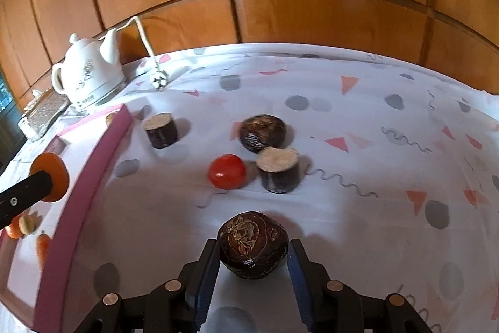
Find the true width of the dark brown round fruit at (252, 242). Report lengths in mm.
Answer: 40
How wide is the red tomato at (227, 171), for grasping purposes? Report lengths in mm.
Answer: 30
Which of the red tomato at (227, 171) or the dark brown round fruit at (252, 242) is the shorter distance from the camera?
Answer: dark brown round fruit
